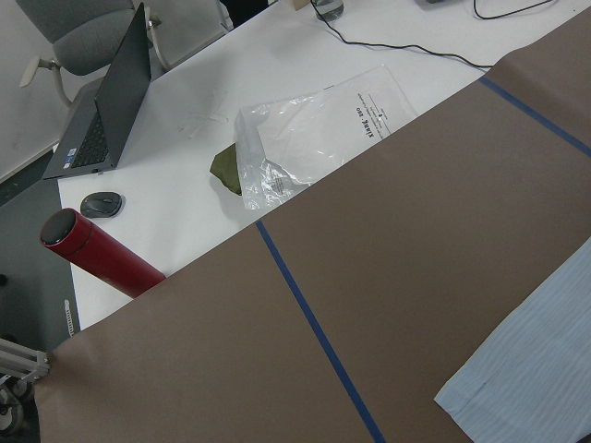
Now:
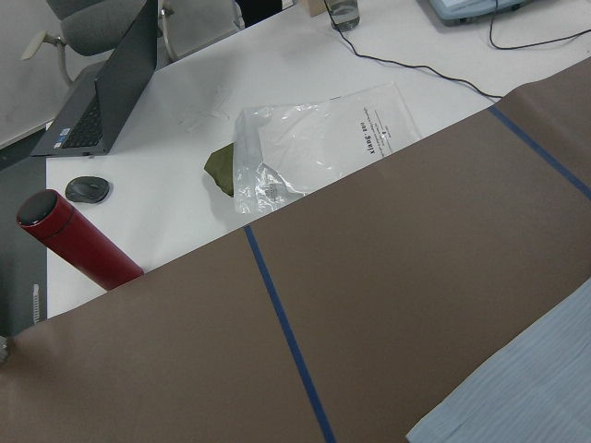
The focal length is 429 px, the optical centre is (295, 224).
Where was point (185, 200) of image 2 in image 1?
[195, 204]
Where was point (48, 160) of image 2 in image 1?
[59, 181]
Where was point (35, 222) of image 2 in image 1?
[58, 241]
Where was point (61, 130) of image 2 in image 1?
[68, 151]
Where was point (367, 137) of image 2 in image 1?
[365, 122]
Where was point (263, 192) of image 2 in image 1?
[270, 187]
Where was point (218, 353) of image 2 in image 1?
[246, 344]
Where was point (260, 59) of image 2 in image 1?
[252, 58]
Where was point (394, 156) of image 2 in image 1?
[393, 137]
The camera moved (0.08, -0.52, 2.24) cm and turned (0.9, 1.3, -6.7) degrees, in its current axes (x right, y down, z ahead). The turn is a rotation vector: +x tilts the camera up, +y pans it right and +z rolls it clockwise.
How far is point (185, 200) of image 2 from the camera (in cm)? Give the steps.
Match in image 1: (195, 204)
Lens distortion: small
With the camera's turn undone = (195, 204) rotated by (-0.9, -1.3, 6.7) degrees = (187, 198)
Disparity in x = 187 - 185 = 2 px, too small to triangulate
Depth by eye ≈ 83.2 cm
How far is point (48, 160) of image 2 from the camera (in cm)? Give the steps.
Match in image 1: (59, 181)
Lens distortion: small
With the camera's turn undone = (59, 181) rotated by (-0.9, -1.3, 6.7) degrees = (53, 159)
Disparity in x = 53 - 48 = 5 px, too small to triangulate
Depth by eye ≈ 101.9 cm
